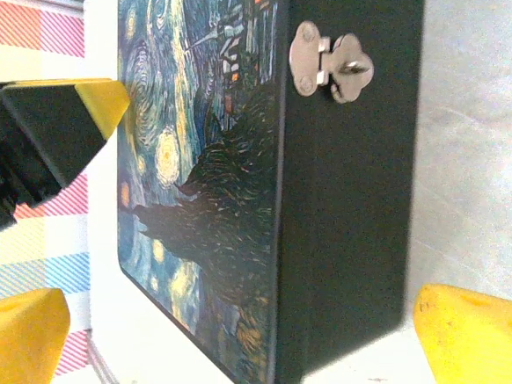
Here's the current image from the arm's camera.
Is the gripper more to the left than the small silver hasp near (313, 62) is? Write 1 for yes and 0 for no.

1

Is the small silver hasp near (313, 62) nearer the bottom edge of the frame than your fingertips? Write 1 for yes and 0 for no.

0.

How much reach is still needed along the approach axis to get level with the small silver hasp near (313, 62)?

About 40 millimetres.

